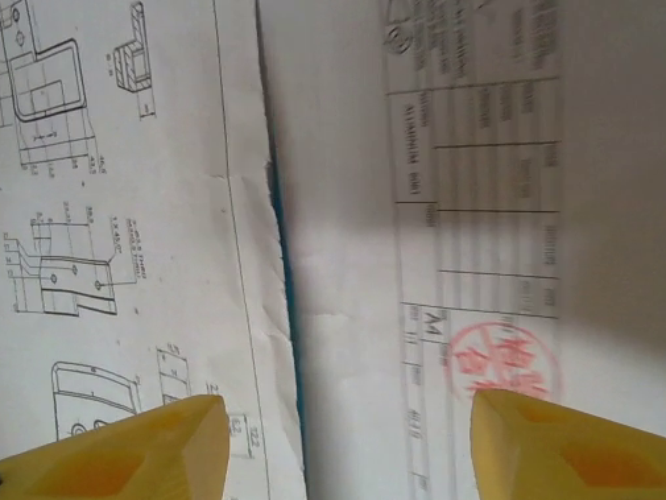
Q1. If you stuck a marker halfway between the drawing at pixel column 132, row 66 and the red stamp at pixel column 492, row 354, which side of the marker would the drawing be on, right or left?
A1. left

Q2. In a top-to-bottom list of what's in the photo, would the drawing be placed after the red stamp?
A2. no

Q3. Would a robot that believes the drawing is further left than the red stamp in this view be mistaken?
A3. no

